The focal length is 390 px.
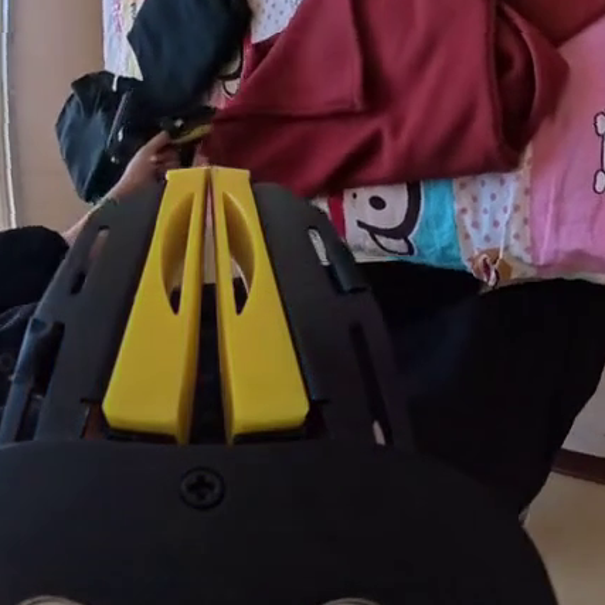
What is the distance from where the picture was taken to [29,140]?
1.122 meters

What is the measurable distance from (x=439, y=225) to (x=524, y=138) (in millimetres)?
141

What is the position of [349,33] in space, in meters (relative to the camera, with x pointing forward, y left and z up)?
(0.416, -0.075, 0.321)

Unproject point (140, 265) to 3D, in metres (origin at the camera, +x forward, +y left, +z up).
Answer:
(0.082, 0.035, 0.007)

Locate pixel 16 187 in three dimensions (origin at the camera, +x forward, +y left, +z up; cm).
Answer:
(115.1, 104.7, 37.4)

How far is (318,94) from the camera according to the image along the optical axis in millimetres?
464

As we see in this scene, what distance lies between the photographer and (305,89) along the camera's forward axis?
0.470m

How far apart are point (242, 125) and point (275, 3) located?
0.213m

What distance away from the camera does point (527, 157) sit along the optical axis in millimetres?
350

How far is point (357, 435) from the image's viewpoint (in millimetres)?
68

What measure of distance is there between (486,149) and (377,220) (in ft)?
0.579

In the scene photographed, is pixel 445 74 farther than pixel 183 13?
No

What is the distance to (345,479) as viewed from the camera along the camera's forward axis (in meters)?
0.058

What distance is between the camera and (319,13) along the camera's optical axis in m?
0.423

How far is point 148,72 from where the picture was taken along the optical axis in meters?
0.694

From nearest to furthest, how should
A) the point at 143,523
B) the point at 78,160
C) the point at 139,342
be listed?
the point at 143,523 < the point at 139,342 < the point at 78,160

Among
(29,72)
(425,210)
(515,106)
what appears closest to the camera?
(515,106)

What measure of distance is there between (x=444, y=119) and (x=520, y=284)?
0.207 m

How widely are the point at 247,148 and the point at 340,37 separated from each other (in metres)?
0.204

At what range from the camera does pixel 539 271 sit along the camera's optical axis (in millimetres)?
399

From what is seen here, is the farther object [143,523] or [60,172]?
[60,172]

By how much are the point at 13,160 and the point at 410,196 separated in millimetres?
1390

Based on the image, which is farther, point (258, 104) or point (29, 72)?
point (29, 72)
